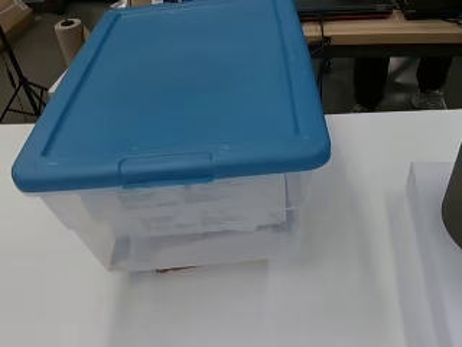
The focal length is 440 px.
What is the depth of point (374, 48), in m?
1.194
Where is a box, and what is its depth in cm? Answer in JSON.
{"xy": [195, 217], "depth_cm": 47.6}
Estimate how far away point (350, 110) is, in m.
2.231
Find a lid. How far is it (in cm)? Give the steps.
Pixel: (188, 87)
Endpoints: (48, 104), (314, 82)
Size in pixels = √((314 − 48)² + (104 − 82)²) = 267 px
Real size ≈ 29.3 cm
Depth = focal length × real size ÷ size in pixels = 440 × 29.3 ÷ 267 = 48.3 cm
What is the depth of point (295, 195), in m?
0.455
